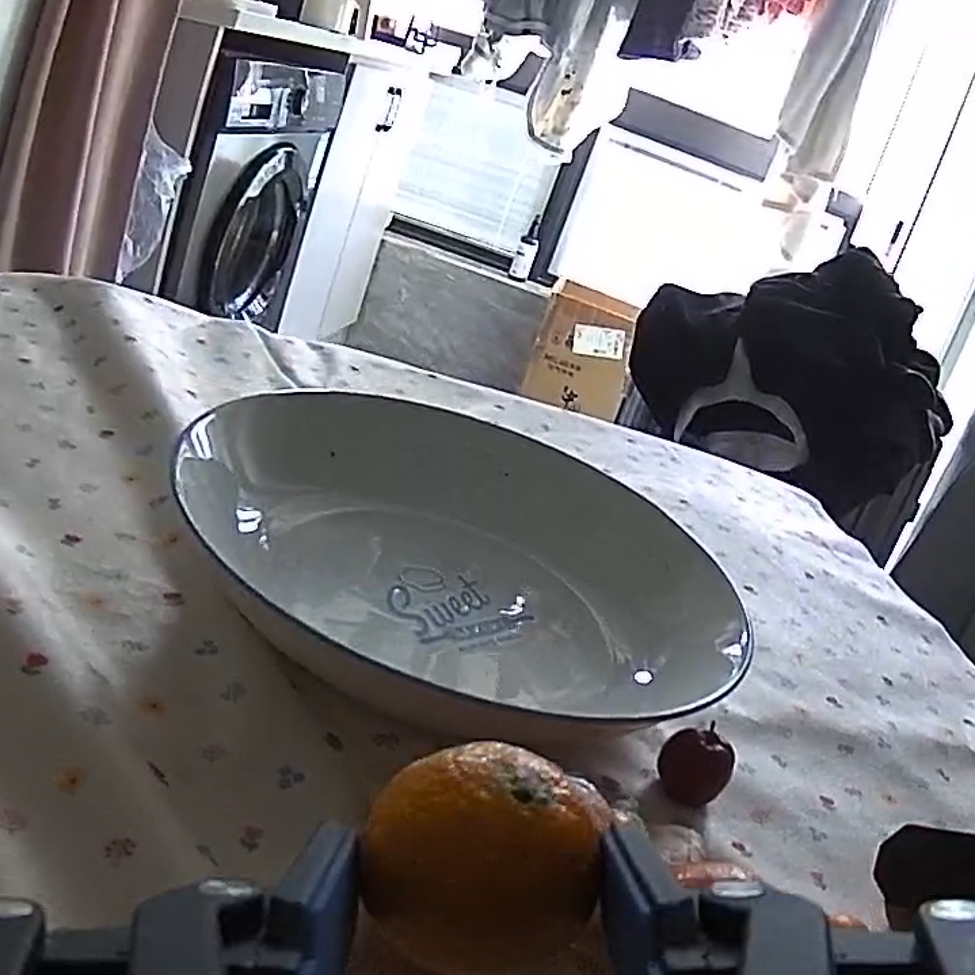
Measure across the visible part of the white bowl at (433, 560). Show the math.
Physical span ≈ 19.1 cm
Opposite edges: (174, 469), (738, 679)
Span in pixels = √((738 − 174)² + (679 − 469)²) = 602 px
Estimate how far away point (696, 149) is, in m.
2.531
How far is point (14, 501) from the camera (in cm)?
32.7
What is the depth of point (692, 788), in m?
0.307
